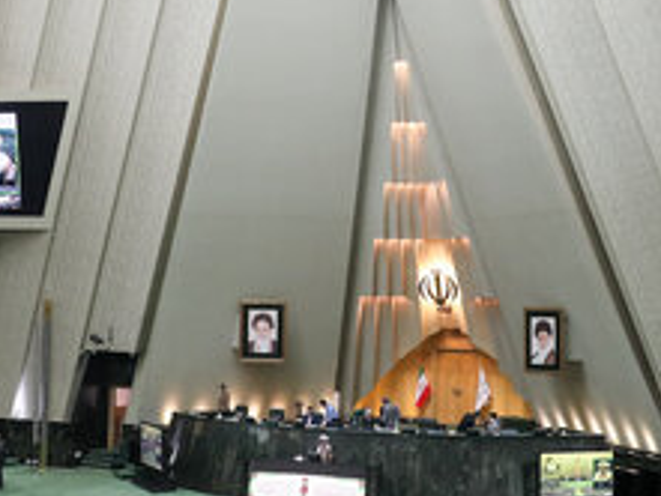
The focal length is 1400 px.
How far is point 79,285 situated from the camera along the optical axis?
26437 mm

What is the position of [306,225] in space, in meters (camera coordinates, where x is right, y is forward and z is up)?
(-0.44, 25.80, 0.42)

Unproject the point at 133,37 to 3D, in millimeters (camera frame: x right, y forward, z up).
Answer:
(-3512, 24787, 3755)

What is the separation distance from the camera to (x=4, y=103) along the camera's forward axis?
25.6 metres

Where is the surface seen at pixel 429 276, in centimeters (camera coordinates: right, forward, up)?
(187, 2660, -53)

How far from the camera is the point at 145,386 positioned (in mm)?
26616

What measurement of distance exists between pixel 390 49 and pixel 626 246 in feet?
21.0

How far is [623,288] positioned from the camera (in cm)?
2256

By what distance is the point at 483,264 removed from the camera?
2564 centimetres

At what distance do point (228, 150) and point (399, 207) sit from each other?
377cm

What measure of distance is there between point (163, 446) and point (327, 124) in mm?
6329

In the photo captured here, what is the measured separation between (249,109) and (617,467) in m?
8.67

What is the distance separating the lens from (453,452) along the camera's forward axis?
20868 mm

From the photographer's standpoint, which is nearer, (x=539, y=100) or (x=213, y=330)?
(x=539, y=100)

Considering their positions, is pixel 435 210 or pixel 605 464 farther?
pixel 435 210

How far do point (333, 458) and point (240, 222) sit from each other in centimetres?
578

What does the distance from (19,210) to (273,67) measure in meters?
5.64

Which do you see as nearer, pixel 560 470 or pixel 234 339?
pixel 560 470

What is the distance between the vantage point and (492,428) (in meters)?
22.4

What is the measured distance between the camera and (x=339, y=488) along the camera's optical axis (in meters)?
20.6

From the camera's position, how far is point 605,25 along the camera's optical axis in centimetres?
2078
